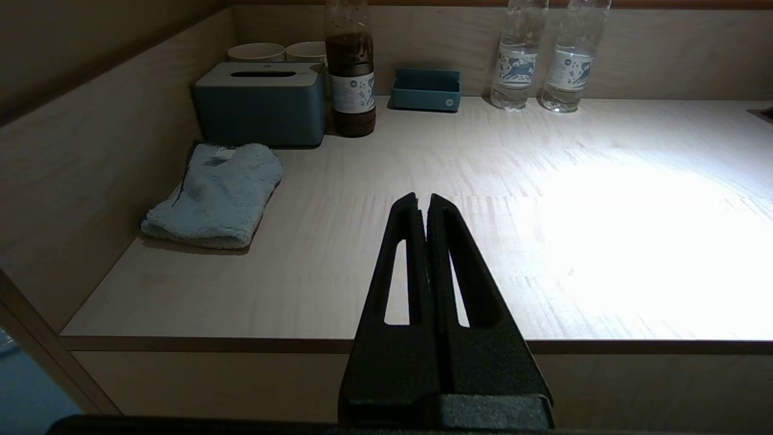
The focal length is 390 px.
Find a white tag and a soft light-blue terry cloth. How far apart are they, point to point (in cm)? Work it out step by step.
White tag: at (352, 88), depth: about 53.3 cm
Soft light-blue terry cloth: at (210, 219), depth: about 39.1 cm
Offset in the image plane: about 22.1 cm
Depth offset = 53.3 - 39.1 = 14.2 cm
Distance = sqrt(offset in the image plane^2 + depth offset^2) = sqrt(22.1^2 + 14.2^2) = 26.3 cm
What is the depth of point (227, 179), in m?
0.420
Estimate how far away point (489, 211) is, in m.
0.441
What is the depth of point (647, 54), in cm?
66.7
